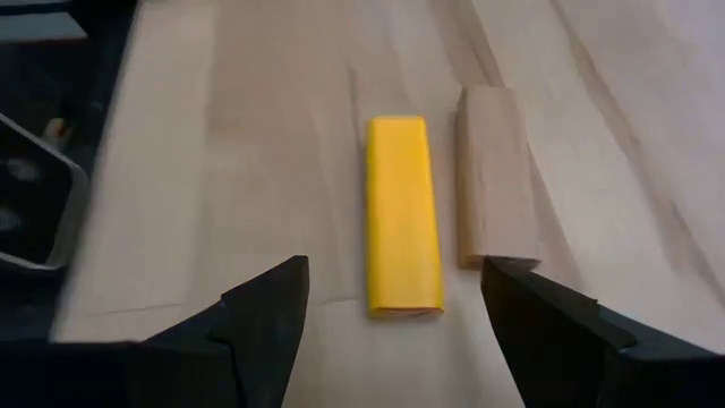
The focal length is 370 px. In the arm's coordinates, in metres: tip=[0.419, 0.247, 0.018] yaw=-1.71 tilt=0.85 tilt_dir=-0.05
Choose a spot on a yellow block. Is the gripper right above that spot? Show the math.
Yellow block: pixel (403, 230)
Going straight down, the gripper lands at: (400, 278)
Gap right in the image ~ 0.002 m
Gap up in the image ~ 0.016 m
Image right, in the arm's axes = (cos(yaw), sin(yaw)) = (cos(-1.71), sin(-1.71)) = (-0.139, -0.990)
Image up, in the arm's axes = (-sin(yaw), cos(yaw)) = (0.990, -0.139)
Move = gap right * image right + gap up * image up = 0.002 * (-0.139, -0.990) + 0.016 * (0.990, -0.139) = (0.016, -0.004) m
Goal = tip + move = (0.419, 0.247) + (0.016, -0.004) = (0.435, 0.243) m
Length of the move = sqrt(0.016**2 + (-0.004)**2) = 0.016 m
Lined up (within 0.02 m)? 0.016 < 0.02, so yes
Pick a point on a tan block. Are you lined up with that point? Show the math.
Tan block: pixel (496, 176)
Going straight down, the gripper lands at: (400, 278)
Gap right in the image ~ 0.036 m
Gap up in the image ~ 0.037 m
Image right, in the arm's axes = (cos(yaw), sin(yaw)) = (cos(-1.71), sin(-1.71)) = (-0.139, -0.990)
Image up, in the arm's axes = (-sin(yaw), cos(yaw)) = (0.990, -0.139)
Move = gap right * image right + gap up * image up = 0.036 * (-0.139, -0.990) + 0.037 * (0.990, -0.139) = (0.032, -0.041) m
Goal = tip + move = (0.419, 0.247) + (0.032, -0.041) = (0.451, 0.206) m
Length of the move = sqrt(0.032**2 + (-0.041)**2) = 0.052 m
Lined up (within 0.02 m)? 0.052 >= 0.02, so no
